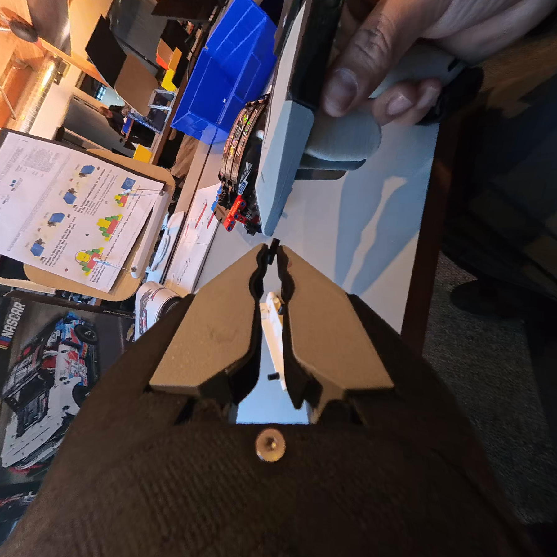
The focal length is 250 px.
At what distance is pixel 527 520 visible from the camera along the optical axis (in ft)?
1.76

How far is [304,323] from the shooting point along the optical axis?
0.08 metres

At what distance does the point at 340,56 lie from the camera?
0.11 meters

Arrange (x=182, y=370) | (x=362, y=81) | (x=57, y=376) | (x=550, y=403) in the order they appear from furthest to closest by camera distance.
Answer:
(x=57, y=376), (x=550, y=403), (x=362, y=81), (x=182, y=370)

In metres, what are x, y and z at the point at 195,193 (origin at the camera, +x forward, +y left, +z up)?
(0.644, 0.220, 0.222)

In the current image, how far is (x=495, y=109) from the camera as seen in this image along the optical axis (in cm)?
16.1

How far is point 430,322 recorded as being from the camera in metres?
0.80

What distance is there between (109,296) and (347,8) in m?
0.61

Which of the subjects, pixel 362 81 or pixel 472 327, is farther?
pixel 472 327

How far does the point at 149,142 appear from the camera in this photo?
2.91 m

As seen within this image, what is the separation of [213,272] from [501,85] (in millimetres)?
361

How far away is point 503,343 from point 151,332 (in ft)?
2.74

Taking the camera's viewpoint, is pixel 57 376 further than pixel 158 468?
Yes

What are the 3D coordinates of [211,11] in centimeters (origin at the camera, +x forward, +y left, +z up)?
(70.5, 20.0, 78.2)

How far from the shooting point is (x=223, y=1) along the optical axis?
680 millimetres

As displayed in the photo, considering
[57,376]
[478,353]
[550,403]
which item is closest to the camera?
[550,403]

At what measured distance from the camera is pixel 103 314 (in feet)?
1.89

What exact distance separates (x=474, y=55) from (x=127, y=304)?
0.97 meters

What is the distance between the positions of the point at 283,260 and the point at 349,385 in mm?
65

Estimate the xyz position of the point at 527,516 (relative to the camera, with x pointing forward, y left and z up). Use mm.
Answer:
(538, -507, -486)

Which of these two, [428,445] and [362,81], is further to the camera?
[362,81]

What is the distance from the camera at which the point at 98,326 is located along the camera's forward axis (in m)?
0.58

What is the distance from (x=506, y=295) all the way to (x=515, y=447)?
0.34 m
